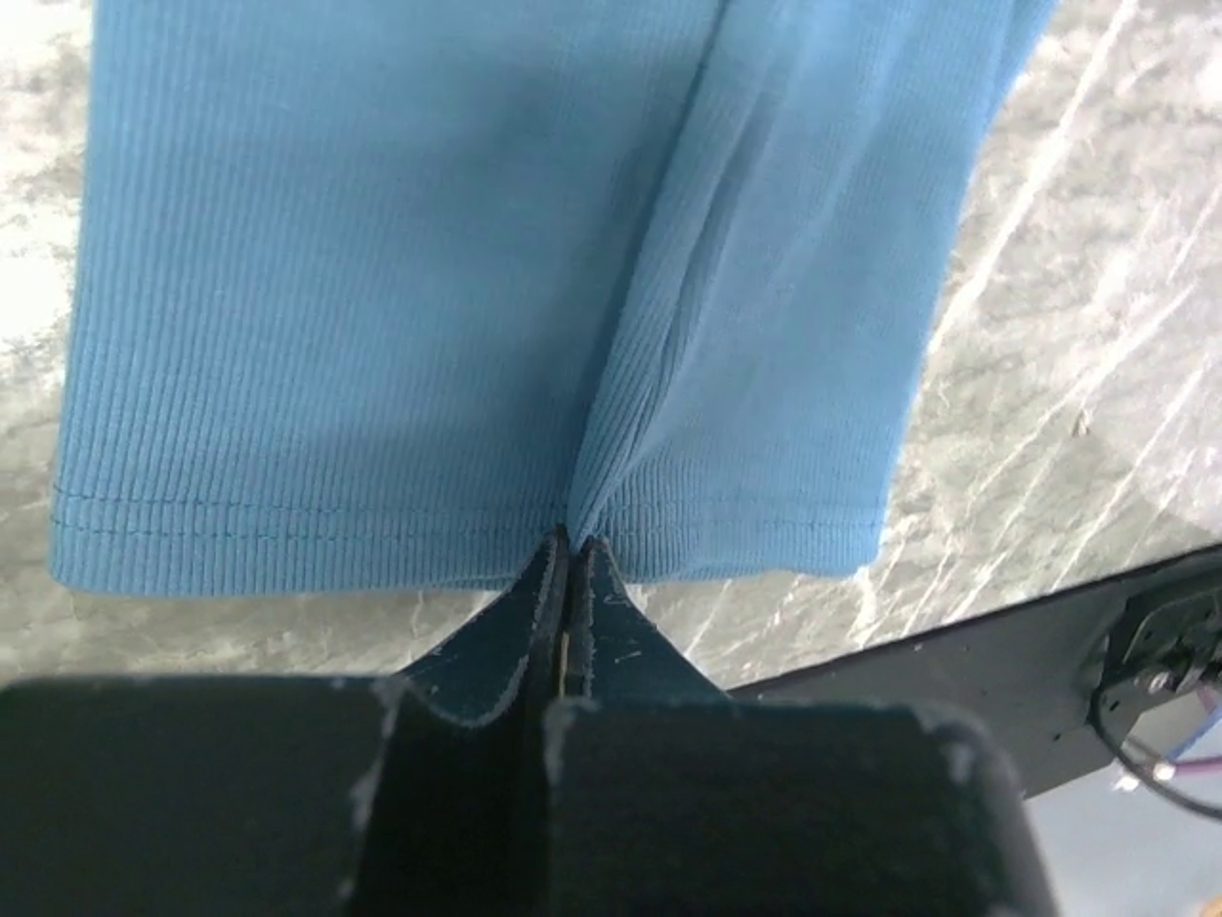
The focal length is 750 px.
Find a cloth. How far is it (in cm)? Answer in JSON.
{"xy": [455, 277], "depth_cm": 13.6}
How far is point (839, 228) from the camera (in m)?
0.161
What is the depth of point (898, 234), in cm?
16.7
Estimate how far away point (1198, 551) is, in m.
0.319
